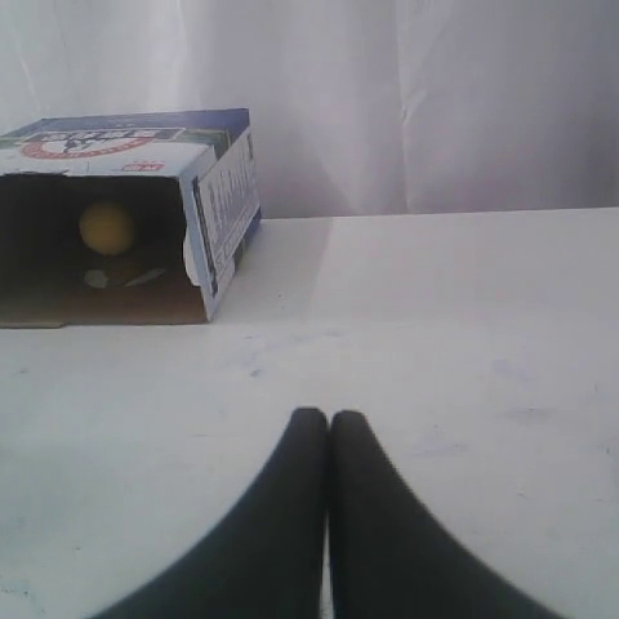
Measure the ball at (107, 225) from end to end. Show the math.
True size ≈ 5.5 cm
Edge pixels: (107, 201), (107, 254)
Apparent size = 254 − 201 = 53 px
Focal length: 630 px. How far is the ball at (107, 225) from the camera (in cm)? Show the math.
Distance from the camera = focal length × true size ÷ apparent size = 630 × 5.5 ÷ 53 = 65.4 cm
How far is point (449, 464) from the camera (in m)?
0.382
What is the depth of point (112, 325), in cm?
55.3
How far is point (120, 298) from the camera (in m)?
0.592
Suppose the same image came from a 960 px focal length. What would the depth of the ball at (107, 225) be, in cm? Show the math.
Distance from the camera = focal length × true size ÷ apparent size = 960 × 5.5 ÷ 53 = 99.6 cm
